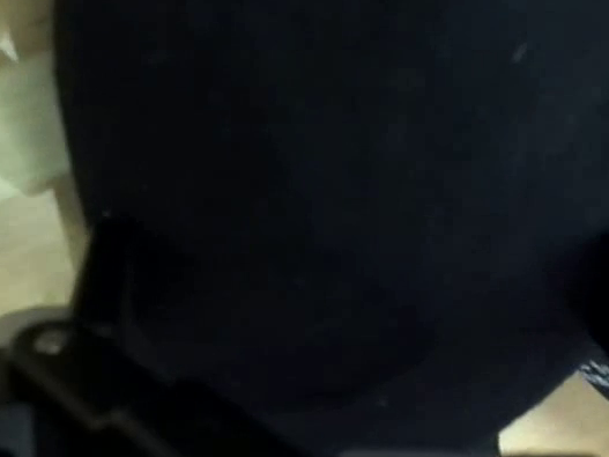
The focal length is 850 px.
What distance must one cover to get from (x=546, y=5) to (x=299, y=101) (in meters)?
0.040

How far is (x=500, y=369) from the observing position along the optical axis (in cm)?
16.8

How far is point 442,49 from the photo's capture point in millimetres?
130

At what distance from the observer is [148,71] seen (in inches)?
5.19

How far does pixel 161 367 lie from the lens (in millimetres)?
154

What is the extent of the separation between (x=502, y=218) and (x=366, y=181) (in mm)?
25

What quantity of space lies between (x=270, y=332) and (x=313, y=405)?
1.8 cm

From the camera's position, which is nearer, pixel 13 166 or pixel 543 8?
pixel 543 8

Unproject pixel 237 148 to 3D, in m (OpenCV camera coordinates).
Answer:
(-0.011, -0.013, 0.136)

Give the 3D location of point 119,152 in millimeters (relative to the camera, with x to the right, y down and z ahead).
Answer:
(-31, -13, 141)

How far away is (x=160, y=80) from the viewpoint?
0.132 m

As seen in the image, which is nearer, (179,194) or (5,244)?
(179,194)

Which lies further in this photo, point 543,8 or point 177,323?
point 177,323

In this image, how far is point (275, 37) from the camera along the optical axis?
127 mm

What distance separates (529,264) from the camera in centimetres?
15.6

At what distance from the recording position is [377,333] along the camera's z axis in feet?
0.508

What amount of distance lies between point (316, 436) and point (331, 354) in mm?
19

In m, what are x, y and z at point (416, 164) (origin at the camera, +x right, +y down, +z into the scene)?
(0.018, -0.010, 0.140)

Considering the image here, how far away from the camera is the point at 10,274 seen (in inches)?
6.72

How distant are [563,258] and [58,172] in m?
0.096

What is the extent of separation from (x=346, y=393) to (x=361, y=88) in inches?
2.35
